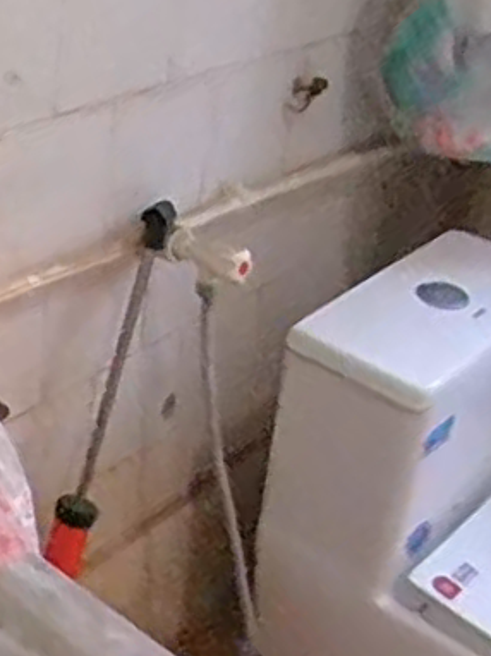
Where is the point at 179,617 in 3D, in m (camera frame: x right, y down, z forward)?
(-0.086, 0.376, 1.299)

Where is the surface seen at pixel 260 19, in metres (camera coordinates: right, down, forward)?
(0.012, -0.289, 0.972)

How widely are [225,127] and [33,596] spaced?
59.0 cm

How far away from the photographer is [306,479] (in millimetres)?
1067

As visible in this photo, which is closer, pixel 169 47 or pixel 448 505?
pixel 169 47

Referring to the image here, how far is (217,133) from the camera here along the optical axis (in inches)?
39.51

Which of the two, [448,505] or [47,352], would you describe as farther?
[448,505]

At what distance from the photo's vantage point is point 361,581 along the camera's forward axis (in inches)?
41.83

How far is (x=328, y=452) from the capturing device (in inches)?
41.28

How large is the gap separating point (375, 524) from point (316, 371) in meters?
0.177

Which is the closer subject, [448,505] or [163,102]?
[163,102]

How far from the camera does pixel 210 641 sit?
1319 mm

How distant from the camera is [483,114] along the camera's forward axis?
106.8 centimetres

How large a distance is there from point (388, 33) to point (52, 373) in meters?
0.491

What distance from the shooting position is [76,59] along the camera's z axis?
32.66 inches

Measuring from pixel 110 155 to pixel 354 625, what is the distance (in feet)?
1.867

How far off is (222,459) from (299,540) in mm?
126

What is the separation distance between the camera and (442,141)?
45.05 inches

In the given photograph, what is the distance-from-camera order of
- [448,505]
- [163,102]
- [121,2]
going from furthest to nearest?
[448,505]
[163,102]
[121,2]

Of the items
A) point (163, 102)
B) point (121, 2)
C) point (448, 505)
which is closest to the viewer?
point (121, 2)

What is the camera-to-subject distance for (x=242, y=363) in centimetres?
101.9

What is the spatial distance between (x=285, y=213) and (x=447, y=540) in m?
0.521

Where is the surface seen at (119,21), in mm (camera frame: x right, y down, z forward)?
(-105, -252, 840)
